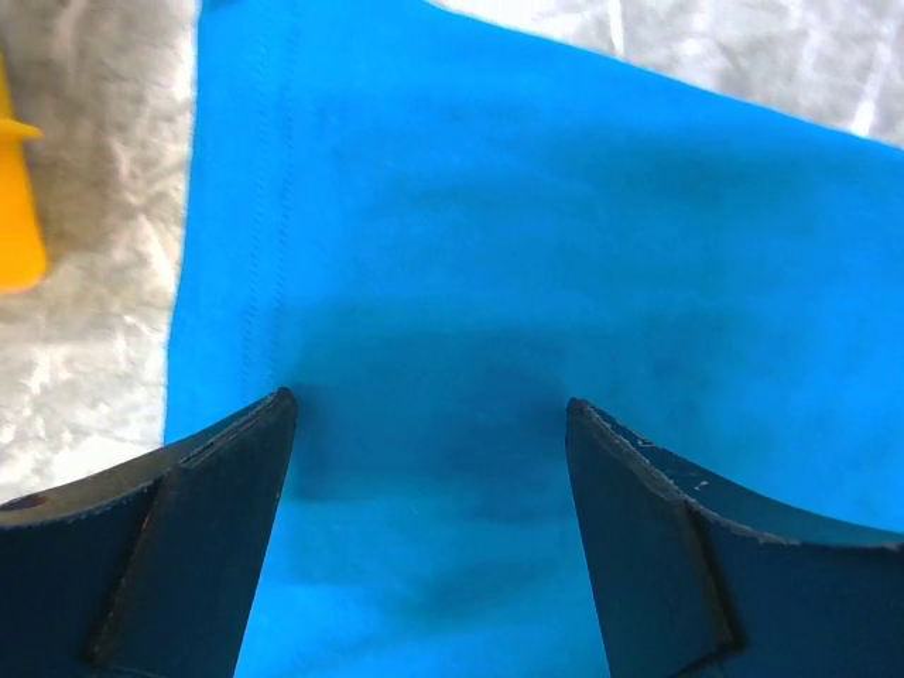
How far should I advance the hand so its fingertips are level with the teal cloth at pixel <462, 225>? Round it.
3cm.

how much do we shift the wrist sideways to center the fingers on the teal cloth at pixel <462, 225>
Round it.
Right 1cm.

